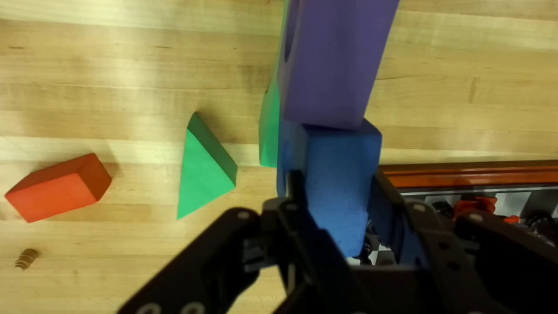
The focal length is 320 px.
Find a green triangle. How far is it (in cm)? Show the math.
Location: (208, 179)
Edges: (182, 165), (236, 172)
Apparent span = sqrt((236 - 182)^2 + (172 - 165)^2) = 54 px
Actual span: about 5.3 cm
Depth = focal length * actual span / apparent span = 320 * 5.3 / 54 = 31.4 cm
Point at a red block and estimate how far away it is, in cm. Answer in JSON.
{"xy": [66, 186], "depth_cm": 28.9}
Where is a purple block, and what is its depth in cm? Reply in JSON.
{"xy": [336, 32], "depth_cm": 12.4}
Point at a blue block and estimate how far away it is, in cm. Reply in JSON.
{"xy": [334, 154], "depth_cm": 14.6}
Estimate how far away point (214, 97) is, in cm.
29.6
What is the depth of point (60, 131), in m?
0.304
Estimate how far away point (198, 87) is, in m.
0.291
